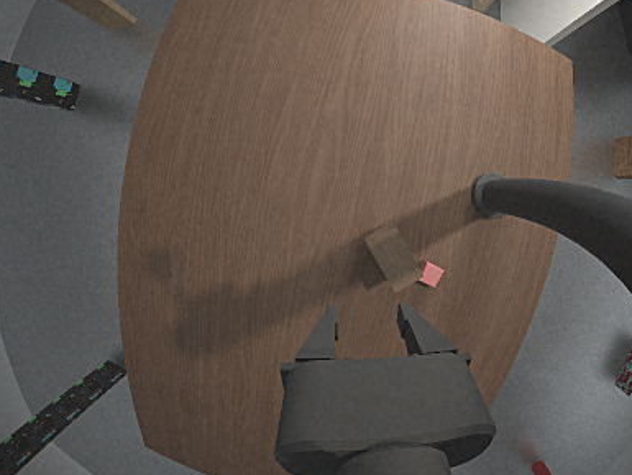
(1) In this picture, how far from the camera is the block at [394, 257]?
Solution: 42.9 centimeters
(2) distance camera point [399, 148]
Solution: 48.0 centimeters
(3) how far away is point [184, 148] from the camera in this shot
Solution: 52.6 centimeters
(4) Quick one: depth of point [107, 78]?
Solution: 133.7 centimeters
(5) Does point [414, 298] appear closer to the camera than point [82, 311] in this picture?
Solution: yes
(6) Judge whether point [91, 129] lies more than 71 centimeters away from the camera.
Solution: yes
(7) What distance separates point [36, 165] from the camera?
Solution: 151.3 centimeters
